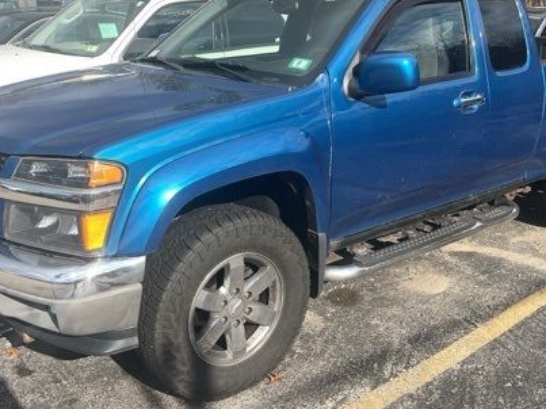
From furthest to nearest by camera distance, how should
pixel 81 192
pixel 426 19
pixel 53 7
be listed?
pixel 53 7, pixel 426 19, pixel 81 192

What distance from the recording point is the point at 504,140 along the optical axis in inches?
163

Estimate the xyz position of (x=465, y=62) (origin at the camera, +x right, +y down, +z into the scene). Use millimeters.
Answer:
(1082, -796, 3885)

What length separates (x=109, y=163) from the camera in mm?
2614

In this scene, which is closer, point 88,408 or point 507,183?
point 88,408

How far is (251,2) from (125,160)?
181 centimetres

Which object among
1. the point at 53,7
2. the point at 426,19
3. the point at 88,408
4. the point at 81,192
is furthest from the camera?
the point at 53,7

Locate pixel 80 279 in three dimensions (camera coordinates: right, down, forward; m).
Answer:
(-0.70, 0.27, 2.58)

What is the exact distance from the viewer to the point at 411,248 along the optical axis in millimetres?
3706

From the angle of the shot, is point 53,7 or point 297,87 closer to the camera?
point 297,87

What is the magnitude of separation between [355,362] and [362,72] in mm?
1390

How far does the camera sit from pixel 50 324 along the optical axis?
104 inches

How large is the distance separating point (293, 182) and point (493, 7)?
6.33 feet

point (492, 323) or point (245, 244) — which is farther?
point (492, 323)

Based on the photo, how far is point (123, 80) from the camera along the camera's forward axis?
3597mm

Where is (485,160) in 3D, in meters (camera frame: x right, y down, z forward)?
(1.25, -0.26, 4.07)

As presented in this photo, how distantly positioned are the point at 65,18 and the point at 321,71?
4160 millimetres

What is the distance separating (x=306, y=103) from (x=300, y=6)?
34.1 inches

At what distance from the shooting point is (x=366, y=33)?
338 centimetres

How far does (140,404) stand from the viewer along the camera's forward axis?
310 cm

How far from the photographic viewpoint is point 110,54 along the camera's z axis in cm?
570

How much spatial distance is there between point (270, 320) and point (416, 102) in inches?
52.4

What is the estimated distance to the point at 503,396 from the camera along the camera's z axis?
10.3 feet
